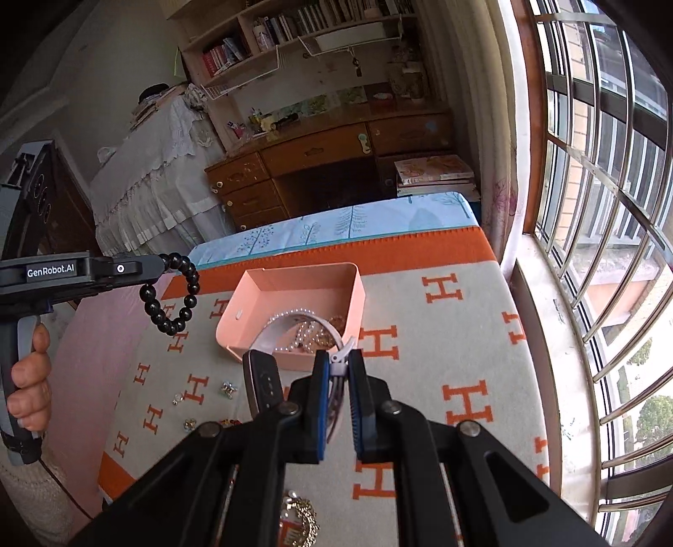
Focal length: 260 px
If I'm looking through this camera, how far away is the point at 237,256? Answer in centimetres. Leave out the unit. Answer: 50.8
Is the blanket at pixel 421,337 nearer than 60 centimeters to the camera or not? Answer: yes
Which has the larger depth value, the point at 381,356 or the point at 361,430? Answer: point at 381,356
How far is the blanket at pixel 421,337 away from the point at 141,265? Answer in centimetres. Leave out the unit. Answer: 27.7
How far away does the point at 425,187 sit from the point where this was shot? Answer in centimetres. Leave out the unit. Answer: 73.4
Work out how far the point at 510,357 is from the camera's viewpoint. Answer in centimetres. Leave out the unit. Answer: 21.9
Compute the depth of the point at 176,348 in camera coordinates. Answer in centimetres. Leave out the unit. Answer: 37.8
